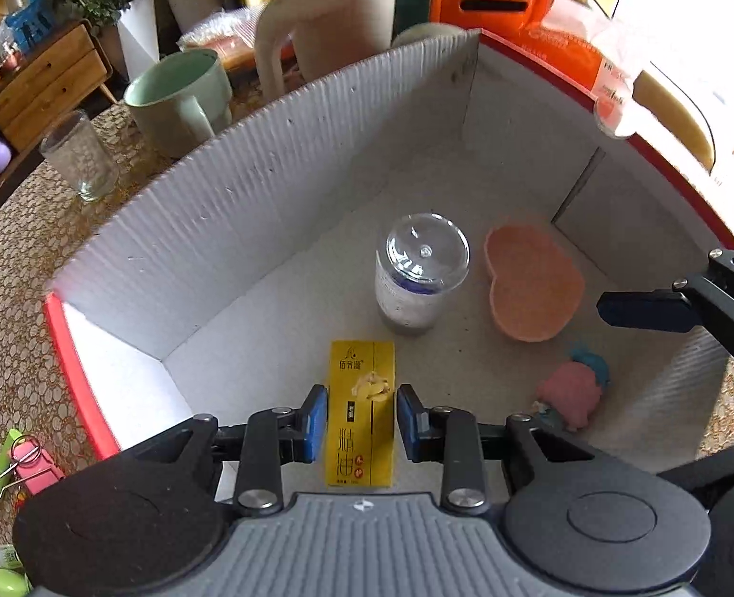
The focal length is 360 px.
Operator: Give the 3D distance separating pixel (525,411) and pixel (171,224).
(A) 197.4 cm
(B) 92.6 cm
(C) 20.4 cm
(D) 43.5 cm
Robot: C
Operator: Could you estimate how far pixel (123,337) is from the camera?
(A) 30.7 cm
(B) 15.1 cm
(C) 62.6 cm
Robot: B
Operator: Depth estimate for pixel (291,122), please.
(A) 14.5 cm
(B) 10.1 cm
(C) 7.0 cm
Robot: A
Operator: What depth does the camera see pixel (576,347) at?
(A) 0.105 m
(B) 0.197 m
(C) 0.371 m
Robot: B
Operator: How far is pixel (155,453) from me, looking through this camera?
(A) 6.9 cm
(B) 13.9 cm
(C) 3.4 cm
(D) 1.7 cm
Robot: A
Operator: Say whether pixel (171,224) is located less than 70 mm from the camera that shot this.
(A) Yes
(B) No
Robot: B
